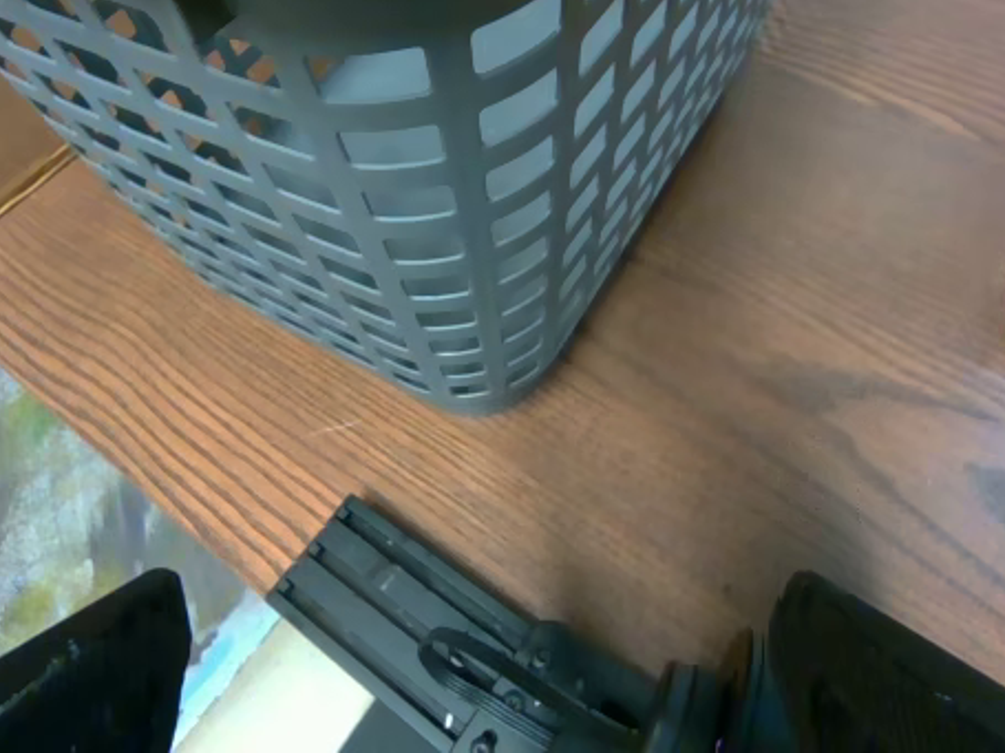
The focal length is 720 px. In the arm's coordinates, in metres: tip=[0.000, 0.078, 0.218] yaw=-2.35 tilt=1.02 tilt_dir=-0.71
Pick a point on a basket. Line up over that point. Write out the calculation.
Basket: at (422, 157)
Where the gripper would land: (531, 740)
Offset right in the picture ≈ -0.016 m
Offset up in the picture ≈ 0.120 m
Picture right, in the arm's axes = (cos(yaw), sin(yaw)) = (cos(-2.35), sin(-2.35)) = (-0.703, -0.711)
Picture up, in the arm's axes = (-sin(yaw), cos(yaw)) = (0.711, -0.703)
Move = offset right × picture right + offset up × picture up = -0.016 × (-0.703, -0.711) + 0.120 × (0.711, -0.703) = (0.097, -0.073) m
New position = tip + move = (0.000, 0.078) + (0.097, -0.073) = (0.097, 0.005) m
Distance to move = √(0.097² + (-0.073)²) = 0.121 m
Already lined up (within 0.02 m)? 0.121 ≥ 0.02, so no
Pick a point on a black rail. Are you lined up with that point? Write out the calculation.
Black rail: at (491, 643)
Where the gripper would land: (531, 740)
Offset right in the picture ≈ -0.015 m
Offset up in the picture ≈ 0.035 m
Picture right, in the arm's axes = (cos(yaw), sin(yaw)) = (cos(-2.35), sin(-2.35)) = (-0.703, -0.711)
Picture up, in the arm's axes = (-sin(yaw), cos(yaw)) = (0.711, -0.703)
Move = offset right × picture right + offset up × picture up = -0.015 × (-0.703, -0.711) + 0.035 × (0.711, -0.703) = (0.035, -0.014) m
New position = tip + move = (0.000, 0.078) + (0.035, -0.014) = (0.035, 0.064) m
Distance to move = √(0.035² + (-0.014)²) = 0.038 m
Lined up (within 0.02 m)? 0.038 ≥ 0.02, so no
